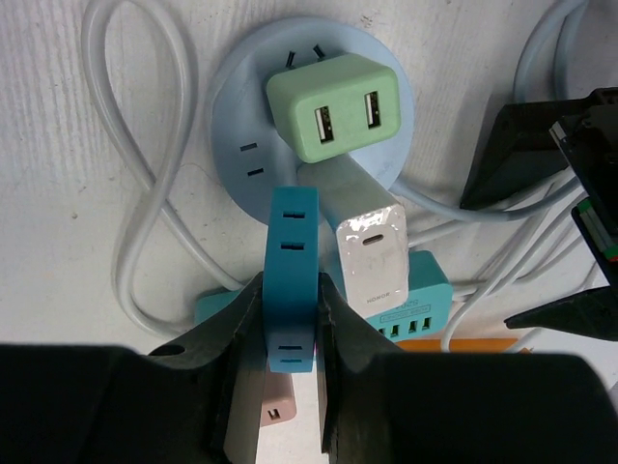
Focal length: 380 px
Who's closer to the camera, the spot at pixel (555,62) or the spot at pixel (245,304)?
spot at pixel (245,304)
I want to know how far the spot at pixel (303,258) is from the camera. Give it in millimeters. Digits only.
119
How far is it from the spot at pixel (598,246) over to the spot at pixel (303,258) (millimeters)? Digits only.
136
What's the z-distance of the spot at pixel (598,246) from the camera (millimeters)? Digits only.
163
Which is more close to camera, the spot at pixel (323,185) or the spot at pixel (170,170)?
spot at pixel (323,185)
Depth to the spot at pixel (258,218), please. Give it in millimeters. Digits only.
206
I'm wondering how far the spot at pixel (323,185) is from the spot at pixel (555,62). Give it in millimeters. Digits only.
180
